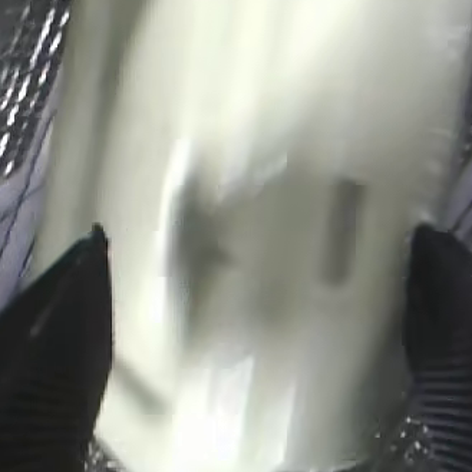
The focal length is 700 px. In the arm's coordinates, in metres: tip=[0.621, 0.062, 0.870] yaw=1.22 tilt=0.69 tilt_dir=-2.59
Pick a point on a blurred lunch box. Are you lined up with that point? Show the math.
Blurred lunch box: at (251, 178)
Going straight down, the gripper lands at: (260, 283)
Error right in the picture ≈ 0.002 m
Error up in the picture ≈ 0.019 m
Picture right, in the arm's axes = (cos(yaw), sin(yaw)) = (cos(1.22), sin(1.22)) = (0.344, 0.939)
Picture up, in the arm's axes = (-sin(yaw), cos(yaw)) = (-0.939, 0.344)
Move = error right * picture right + error up * picture up = 0.002 * (0.344, 0.939) + 0.019 * (-0.939, 0.344) = (-0.017, 0.008) m
New position = tip + move = (0.621, 0.062) + (-0.017, 0.008) = (0.604, 0.070) m
Length of the move = sqrt((-0.017)^2 + 0.008^2) = 0.019 m
Lined up (within 0.02 m)? 0.019 < 0.02, so yes
